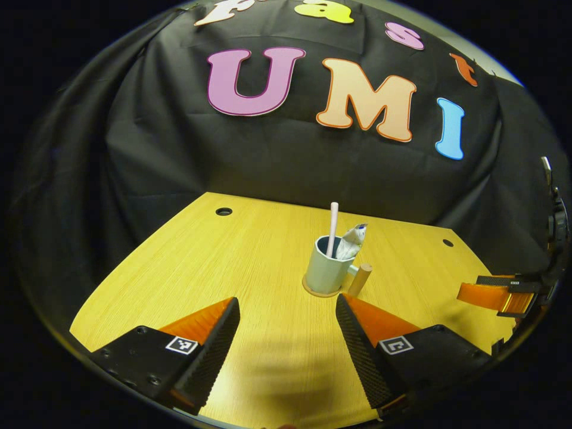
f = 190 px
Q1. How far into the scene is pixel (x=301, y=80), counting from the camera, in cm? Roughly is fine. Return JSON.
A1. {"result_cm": 44}

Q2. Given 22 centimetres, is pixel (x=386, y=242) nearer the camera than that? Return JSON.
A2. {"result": false}

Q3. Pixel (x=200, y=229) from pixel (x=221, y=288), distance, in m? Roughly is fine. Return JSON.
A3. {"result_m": 0.22}

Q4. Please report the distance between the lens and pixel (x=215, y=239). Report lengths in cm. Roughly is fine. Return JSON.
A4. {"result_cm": 43}

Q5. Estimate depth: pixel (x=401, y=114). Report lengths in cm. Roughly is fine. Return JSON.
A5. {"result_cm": 45}

